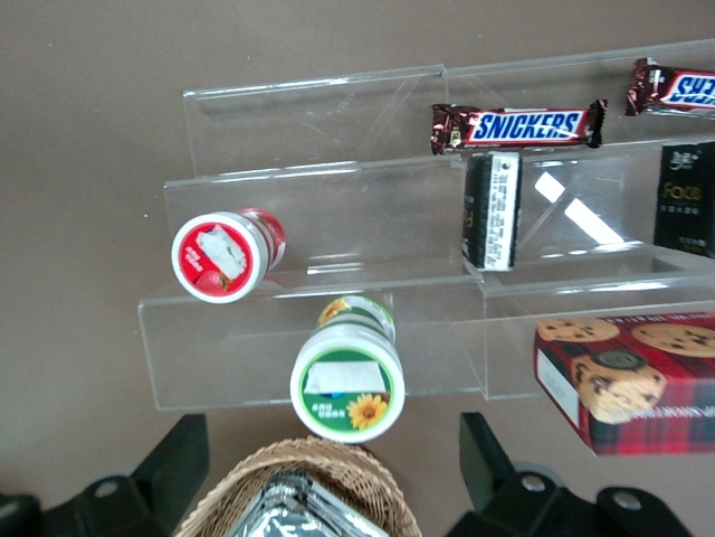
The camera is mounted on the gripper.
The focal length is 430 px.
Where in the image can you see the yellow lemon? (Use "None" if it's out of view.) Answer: None
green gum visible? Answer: yes
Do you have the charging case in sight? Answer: no
